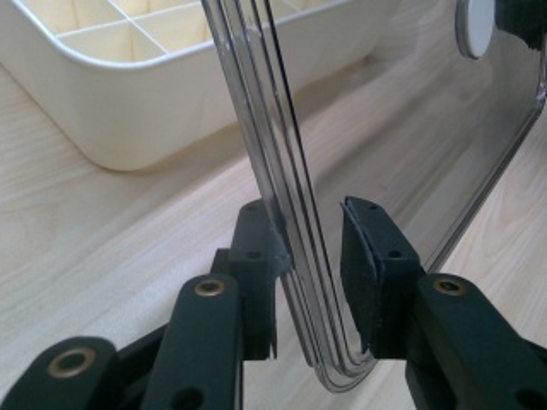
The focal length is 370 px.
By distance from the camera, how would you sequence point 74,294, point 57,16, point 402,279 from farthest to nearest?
point 57,16 > point 74,294 > point 402,279

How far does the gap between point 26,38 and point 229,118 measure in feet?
0.371

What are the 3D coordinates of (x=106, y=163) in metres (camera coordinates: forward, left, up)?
(0.198, 0.089, 0.022)

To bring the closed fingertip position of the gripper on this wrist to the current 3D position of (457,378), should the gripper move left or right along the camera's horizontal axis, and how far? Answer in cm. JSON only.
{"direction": "right", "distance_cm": 1.8}

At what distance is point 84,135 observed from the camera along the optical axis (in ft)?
0.615

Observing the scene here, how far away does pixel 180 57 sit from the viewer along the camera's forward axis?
15.7 centimetres

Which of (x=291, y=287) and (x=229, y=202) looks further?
(x=229, y=202)

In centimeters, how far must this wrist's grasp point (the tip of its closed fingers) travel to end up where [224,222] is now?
10.3

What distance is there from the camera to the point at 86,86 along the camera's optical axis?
0.502 ft

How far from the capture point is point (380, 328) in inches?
3.15

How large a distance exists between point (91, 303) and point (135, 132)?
83 millimetres

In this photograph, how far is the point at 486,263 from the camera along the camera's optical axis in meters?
0.248

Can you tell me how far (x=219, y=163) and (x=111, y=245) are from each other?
8.1 cm

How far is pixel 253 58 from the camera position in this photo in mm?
74

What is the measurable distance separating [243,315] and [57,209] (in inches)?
6.02

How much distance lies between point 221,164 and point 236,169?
0.010 metres

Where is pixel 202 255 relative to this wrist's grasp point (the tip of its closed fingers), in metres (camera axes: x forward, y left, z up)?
(0.082, 0.047, -0.019)

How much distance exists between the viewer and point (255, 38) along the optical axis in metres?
0.073

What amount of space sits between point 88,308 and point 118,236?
38 millimetres

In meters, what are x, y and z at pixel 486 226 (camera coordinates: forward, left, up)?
(0.269, -0.155, -0.016)

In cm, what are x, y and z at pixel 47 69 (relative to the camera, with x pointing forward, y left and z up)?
(16.7, 10.2, 6.1)

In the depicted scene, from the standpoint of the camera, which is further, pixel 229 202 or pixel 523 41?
pixel 523 41

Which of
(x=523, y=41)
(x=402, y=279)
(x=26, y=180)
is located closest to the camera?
(x=402, y=279)

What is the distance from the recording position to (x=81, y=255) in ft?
0.583

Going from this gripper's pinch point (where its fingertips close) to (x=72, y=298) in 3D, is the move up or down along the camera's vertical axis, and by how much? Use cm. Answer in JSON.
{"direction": "down", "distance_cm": 3.5}

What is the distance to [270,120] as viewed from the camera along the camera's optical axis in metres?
0.079

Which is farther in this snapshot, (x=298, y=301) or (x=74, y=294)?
(x=74, y=294)
